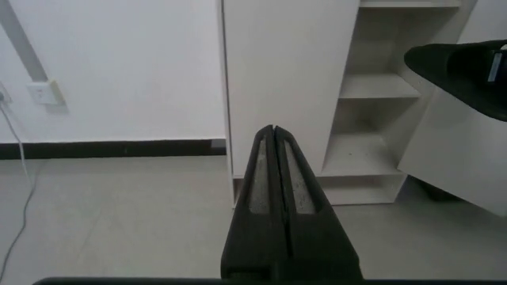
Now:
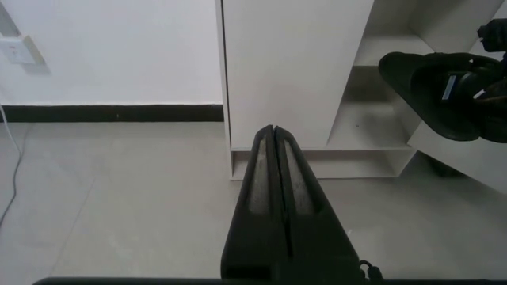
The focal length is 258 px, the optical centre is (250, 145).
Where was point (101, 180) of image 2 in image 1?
[109, 211]
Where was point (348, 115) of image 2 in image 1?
[340, 145]
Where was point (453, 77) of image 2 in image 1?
moved
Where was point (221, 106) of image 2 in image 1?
[223, 139]
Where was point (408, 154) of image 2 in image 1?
[400, 179]
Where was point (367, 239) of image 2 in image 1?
[368, 263]
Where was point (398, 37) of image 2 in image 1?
[379, 75]
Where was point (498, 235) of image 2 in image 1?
[497, 257]
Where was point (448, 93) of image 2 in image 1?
moved
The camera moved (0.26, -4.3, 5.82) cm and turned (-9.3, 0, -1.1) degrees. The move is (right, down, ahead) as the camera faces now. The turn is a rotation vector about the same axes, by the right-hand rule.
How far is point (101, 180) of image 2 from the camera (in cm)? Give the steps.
Match in image 1: (109, 211)
Lens distortion: small
Corrected for the turn = (109, 211) rotated by (9.3, 0, 1.1) degrees = (112, 165)
Shift in y = 165 - 180 = -15 px
Pixels from centre = 165 - 145 = 20 px
Depth = (focal length * move down - pixels from centre * move ahead) / shift = (258 * (-4.3) - 20 * 5.82) / (-15) = (-1109.4 - 116.4) / (-15) = -1225.8 / (-15) = 81.7 cm
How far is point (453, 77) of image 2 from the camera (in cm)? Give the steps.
Match in image 1: it moved, so can't triangulate
Depth by eye: about 39.2 cm
